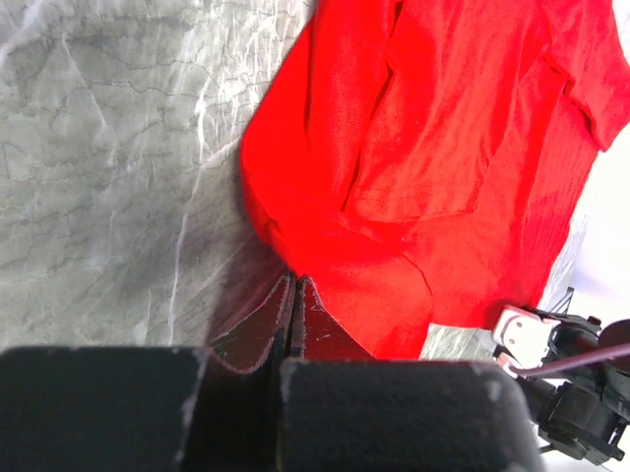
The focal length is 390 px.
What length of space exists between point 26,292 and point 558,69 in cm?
42.3

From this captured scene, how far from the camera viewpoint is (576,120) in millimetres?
436

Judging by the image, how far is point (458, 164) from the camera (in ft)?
0.919

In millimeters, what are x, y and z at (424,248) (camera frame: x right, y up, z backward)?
(85, -7, -294)

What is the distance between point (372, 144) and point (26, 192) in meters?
0.157

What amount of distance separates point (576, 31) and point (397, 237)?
0.887 feet

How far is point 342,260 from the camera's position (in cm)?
21.3

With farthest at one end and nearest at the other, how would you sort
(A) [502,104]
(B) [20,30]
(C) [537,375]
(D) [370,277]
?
(C) [537,375]
(A) [502,104]
(D) [370,277]
(B) [20,30]

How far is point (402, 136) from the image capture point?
0.221 meters

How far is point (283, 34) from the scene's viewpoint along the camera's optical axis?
0.541 ft

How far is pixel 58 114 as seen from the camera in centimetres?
12.1

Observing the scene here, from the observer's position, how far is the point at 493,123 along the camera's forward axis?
0.296 metres

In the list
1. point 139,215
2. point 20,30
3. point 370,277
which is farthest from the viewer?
point 370,277

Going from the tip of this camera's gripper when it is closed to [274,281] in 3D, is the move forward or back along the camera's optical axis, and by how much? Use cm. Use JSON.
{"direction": "forward", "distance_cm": 5.9}

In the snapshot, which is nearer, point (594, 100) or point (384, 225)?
point (384, 225)

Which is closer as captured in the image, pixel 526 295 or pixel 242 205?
pixel 242 205

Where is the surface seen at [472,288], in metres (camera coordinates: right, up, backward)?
(0.151, -0.048, -0.364)

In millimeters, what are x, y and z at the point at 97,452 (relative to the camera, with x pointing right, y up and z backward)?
(-16, -16, -29)

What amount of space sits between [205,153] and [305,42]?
6.8cm

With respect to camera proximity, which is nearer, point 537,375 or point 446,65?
point 446,65

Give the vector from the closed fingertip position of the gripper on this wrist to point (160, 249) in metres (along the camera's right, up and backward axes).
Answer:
(-0.057, 0.013, -0.009)

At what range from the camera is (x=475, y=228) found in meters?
0.339

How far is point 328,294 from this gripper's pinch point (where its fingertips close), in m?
0.064

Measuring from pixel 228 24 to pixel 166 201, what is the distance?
7.3cm

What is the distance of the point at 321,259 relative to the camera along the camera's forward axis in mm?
200

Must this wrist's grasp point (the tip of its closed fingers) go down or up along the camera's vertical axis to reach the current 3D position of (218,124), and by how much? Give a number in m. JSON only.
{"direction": "up", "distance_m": 0.065}
